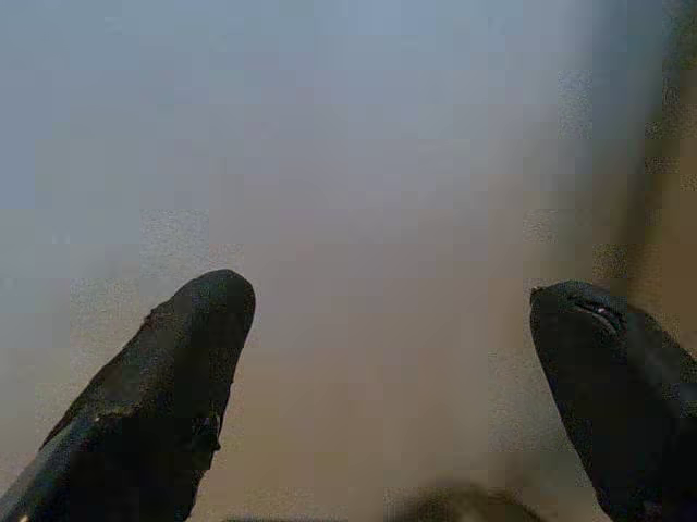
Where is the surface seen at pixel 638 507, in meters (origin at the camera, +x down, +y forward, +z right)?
(0.038, 0.067, 0.044)

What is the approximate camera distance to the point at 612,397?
73 mm

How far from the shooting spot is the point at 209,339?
0.255 ft

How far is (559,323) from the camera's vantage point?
9.1 cm

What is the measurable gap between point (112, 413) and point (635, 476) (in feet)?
0.252

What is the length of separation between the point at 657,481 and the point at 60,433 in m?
0.082

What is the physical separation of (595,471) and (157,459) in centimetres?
7.3

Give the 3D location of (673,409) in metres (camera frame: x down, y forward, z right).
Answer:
(0.021, 0.061, 0.044)

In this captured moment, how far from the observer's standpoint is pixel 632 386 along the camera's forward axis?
2.68 inches

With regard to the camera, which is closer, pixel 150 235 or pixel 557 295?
pixel 557 295

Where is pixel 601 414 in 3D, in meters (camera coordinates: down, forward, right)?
(0.027, 0.076, 0.043)

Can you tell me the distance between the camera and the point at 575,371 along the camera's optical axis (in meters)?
0.084

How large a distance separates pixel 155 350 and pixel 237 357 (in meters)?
0.027

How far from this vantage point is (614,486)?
0.073 m

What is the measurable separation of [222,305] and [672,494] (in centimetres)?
7.8

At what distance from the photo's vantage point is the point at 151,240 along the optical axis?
0.783 feet

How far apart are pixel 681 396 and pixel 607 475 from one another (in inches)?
0.87

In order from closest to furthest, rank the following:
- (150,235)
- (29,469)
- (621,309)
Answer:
(29,469) → (621,309) → (150,235)

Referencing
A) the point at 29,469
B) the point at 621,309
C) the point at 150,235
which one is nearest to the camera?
the point at 29,469

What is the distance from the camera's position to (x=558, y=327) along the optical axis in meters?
0.091

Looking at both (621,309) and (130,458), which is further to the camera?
(621,309)

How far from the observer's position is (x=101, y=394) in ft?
0.197
